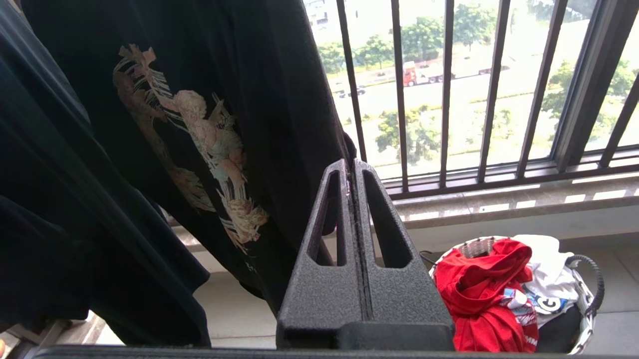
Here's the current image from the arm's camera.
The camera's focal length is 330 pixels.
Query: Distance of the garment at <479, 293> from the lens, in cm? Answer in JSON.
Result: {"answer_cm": 78.0}
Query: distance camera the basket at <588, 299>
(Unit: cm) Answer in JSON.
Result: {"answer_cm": 74.6}
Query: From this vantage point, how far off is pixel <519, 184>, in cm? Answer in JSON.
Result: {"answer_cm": 110.5}
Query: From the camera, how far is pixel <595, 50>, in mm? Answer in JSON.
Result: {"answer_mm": 844}
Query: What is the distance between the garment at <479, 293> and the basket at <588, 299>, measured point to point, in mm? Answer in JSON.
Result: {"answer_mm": 243}
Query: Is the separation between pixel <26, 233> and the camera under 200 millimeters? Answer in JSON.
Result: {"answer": false}
